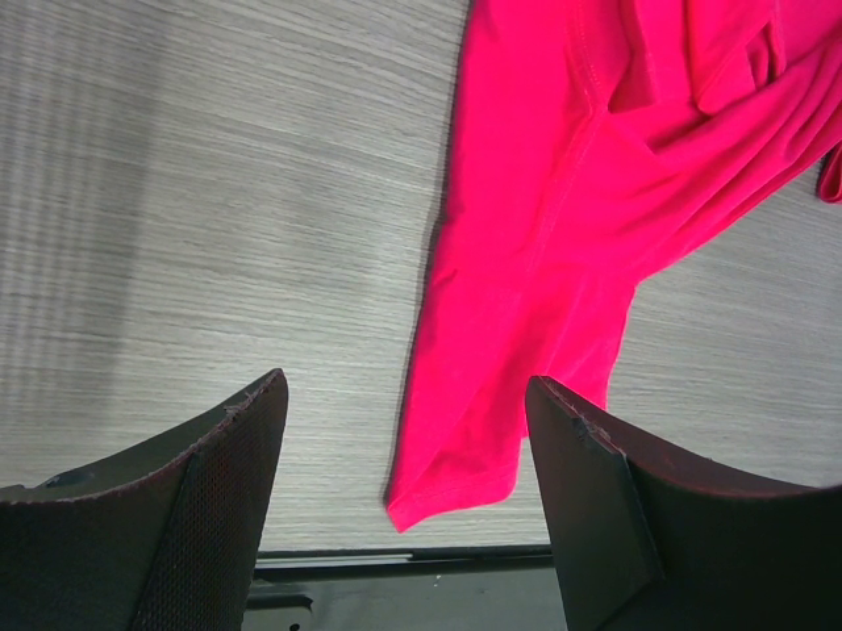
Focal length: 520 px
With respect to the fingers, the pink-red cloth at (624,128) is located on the right.
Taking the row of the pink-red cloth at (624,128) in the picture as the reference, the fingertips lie below it.
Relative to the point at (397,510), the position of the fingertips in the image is higher.
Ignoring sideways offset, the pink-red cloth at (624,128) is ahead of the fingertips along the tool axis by 7.6 in.
